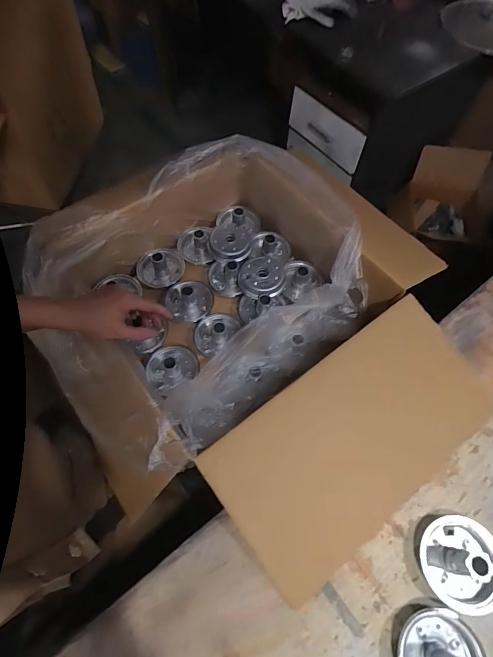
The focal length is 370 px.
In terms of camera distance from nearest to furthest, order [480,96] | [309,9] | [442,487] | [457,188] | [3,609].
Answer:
[3,609]
[442,487]
[309,9]
[480,96]
[457,188]

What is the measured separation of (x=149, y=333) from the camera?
0.545 metres

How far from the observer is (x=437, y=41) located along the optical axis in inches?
38.16

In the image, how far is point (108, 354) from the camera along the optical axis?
1.723 feet

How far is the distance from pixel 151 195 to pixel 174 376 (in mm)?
321

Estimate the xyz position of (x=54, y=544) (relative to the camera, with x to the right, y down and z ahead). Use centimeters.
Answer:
(-16.6, 18.8, 31.8)

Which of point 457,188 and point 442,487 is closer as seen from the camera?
point 442,487

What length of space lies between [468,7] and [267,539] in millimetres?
1399

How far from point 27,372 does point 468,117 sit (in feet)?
4.516

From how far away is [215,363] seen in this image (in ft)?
1.880

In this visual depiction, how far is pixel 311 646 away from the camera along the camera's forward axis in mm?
416

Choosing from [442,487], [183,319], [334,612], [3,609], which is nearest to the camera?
[3,609]

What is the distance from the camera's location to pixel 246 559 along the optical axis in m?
0.454

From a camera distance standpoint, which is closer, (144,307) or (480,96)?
(144,307)

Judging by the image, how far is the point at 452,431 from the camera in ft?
1.685

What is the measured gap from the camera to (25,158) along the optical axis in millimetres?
980

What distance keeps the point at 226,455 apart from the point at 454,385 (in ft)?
1.123

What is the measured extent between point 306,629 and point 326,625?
2.4 cm

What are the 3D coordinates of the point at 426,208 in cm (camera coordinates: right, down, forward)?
(67.3, -44.7, 136.8)

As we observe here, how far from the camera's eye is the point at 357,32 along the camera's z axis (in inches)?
40.16

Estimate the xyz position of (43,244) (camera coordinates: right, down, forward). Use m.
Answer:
(-0.336, -0.139, 0.605)

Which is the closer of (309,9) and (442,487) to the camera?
(442,487)

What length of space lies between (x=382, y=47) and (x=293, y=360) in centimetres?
98.8
